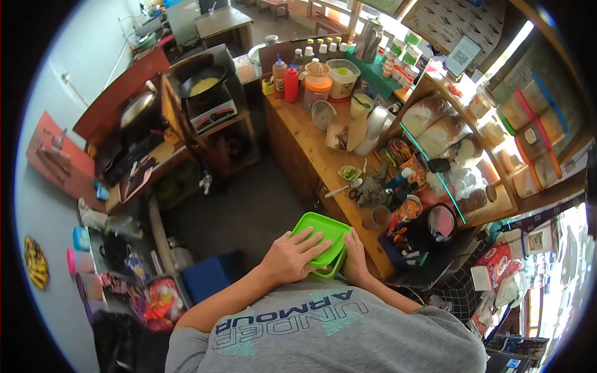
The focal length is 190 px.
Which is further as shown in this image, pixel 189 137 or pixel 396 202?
pixel 189 137

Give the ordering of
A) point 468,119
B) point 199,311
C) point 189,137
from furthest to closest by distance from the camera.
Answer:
point 189,137 > point 468,119 > point 199,311

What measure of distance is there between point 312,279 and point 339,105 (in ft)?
2.903

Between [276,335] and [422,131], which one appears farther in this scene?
[422,131]

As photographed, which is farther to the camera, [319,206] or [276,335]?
[319,206]

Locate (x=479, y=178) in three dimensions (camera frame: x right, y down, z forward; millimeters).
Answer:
(661, -55, 515)

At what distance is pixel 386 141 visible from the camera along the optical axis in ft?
2.554

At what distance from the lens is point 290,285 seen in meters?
0.364

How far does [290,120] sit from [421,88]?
2.009 ft

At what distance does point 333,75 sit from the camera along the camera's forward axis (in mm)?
811

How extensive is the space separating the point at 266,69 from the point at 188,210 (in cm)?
124.6

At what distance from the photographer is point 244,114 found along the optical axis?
1064mm

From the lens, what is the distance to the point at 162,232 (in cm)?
116.6

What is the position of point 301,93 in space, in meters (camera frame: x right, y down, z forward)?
(-0.040, -0.536, 0.932)

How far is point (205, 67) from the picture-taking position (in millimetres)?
871

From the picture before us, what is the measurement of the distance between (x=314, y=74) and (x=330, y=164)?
1.346 ft

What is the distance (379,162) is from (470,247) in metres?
0.556

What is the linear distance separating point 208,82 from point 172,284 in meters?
1.202

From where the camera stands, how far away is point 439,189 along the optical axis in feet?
1.960

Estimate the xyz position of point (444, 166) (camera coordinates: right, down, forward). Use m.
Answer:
(0.494, -0.096, 0.563)

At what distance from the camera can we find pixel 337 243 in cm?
37.9

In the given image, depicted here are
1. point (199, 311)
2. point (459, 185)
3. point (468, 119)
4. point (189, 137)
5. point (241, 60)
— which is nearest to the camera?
point (199, 311)

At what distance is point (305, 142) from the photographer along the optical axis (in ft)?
2.832
